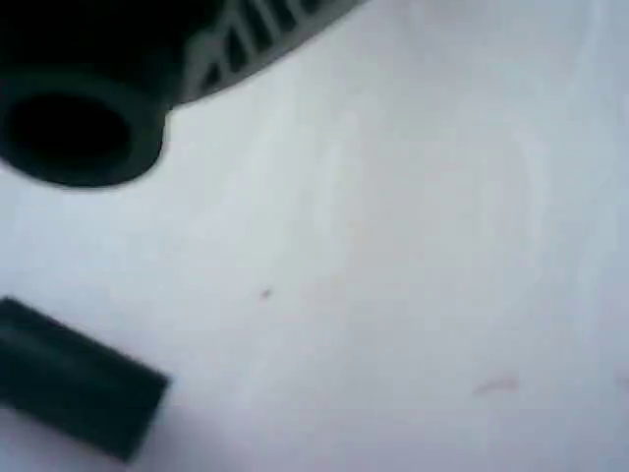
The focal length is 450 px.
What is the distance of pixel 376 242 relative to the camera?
23.0 centimetres

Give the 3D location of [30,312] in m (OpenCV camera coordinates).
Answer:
(-0.157, 0.047, 0.253)

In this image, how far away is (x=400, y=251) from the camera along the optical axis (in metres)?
0.231

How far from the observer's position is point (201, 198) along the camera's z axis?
0.228m

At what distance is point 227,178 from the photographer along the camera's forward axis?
22.4cm

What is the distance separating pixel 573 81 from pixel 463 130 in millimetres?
52

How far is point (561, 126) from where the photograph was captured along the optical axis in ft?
0.685

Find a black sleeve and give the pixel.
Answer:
[74, 127]

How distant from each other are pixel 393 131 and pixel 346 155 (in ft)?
0.082

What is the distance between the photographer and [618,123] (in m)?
0.208

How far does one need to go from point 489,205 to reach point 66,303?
9.15 inches

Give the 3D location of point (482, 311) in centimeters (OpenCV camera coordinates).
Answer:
(9.2, 4.4, 23.9)

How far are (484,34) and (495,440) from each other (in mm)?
223

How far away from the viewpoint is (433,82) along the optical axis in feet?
0.675

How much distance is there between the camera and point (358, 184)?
0.728ft
